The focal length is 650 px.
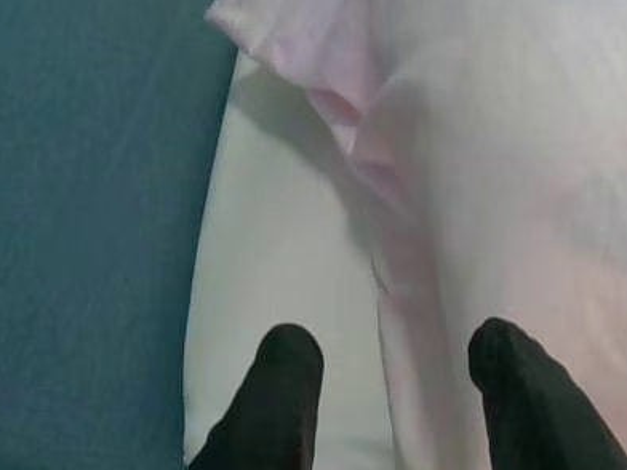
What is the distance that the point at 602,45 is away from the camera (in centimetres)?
21.2

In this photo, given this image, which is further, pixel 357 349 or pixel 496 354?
pixel 357 349

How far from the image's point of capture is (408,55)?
0.876 feet

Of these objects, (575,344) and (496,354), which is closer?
(496,354)

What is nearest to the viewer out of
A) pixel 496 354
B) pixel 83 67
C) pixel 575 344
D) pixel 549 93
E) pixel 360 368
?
pixel 496 354

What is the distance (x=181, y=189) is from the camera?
42.6 centimetres

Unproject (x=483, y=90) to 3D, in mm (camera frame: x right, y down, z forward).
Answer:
(60, -51, 229)

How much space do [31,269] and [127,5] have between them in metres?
0.181

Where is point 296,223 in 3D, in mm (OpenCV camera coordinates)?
(-9, -7, 381)

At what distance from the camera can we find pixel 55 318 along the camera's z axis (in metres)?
0.330

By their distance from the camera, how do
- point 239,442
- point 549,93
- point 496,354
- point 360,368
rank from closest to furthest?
point 239,442, point 496,354, point 549,93, point 360,368

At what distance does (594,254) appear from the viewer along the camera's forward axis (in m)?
0.195

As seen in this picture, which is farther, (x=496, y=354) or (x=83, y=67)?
(x=83, y=67)

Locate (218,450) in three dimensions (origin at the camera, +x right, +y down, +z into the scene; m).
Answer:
(-0.011, 0.024, 0.073)

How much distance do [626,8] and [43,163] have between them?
0.275 meters

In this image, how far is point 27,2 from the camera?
1.147ft

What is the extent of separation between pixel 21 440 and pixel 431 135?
232 mm

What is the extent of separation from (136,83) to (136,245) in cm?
10.0

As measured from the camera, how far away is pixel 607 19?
21.6 cm

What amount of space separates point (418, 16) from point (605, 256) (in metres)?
0.129

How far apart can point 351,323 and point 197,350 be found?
92 mm

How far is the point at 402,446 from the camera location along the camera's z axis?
0.225 meters

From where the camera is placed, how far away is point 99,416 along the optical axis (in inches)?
13.55
